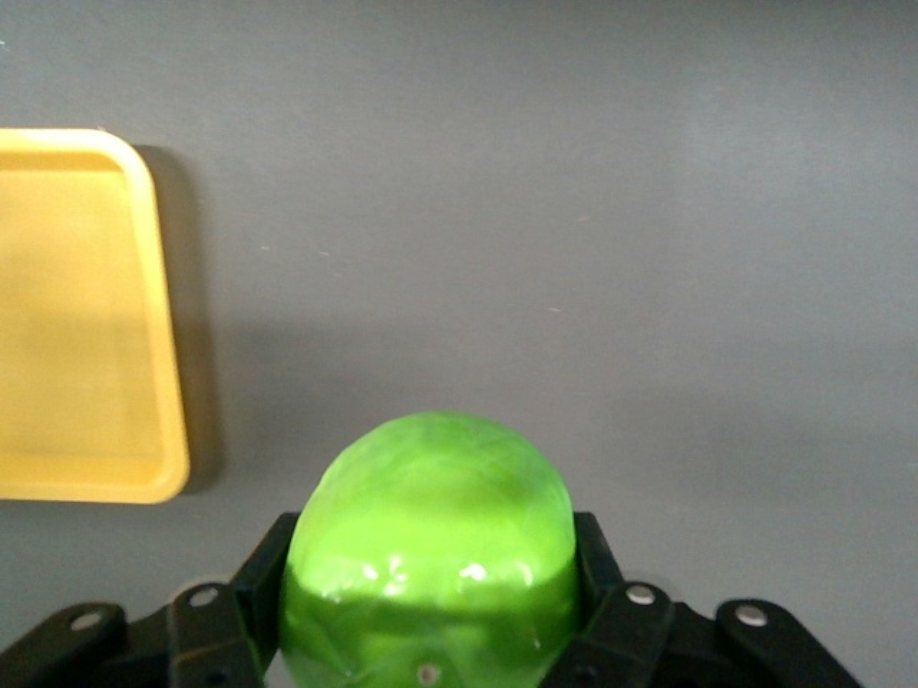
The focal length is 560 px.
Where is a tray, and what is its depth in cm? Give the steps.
Position in the image: (91, 397)
Edges: (93, 131), (93, 500)
Apparent size = 500 − 131 = 369 px
Actual size ≈ 27.0 cm
Distance = focal length × actual size ÷ apparent size = 560 × 27.0 ÷ 369 = 41.0 cm
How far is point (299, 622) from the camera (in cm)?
11.8
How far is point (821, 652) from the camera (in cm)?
9.2
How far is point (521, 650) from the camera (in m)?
0.114
